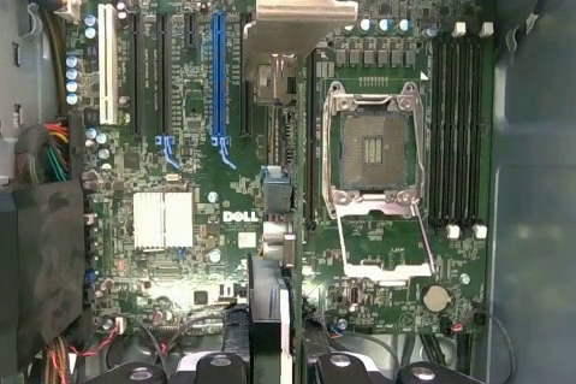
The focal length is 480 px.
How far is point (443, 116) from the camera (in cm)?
35.5
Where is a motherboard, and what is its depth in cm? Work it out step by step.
Pixel: (202, 170)
Edge pixels: (80, 134), (489, 131)
Apparent size = √((489 - 80)² + (134 - 131)²) = 409 px
True size ≈ 30.7 cm
Depth = focal length · true size / apparent size = 480 · 30.7 / 409 = 36.0 cm
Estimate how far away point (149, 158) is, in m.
0.358
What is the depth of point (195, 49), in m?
0.352
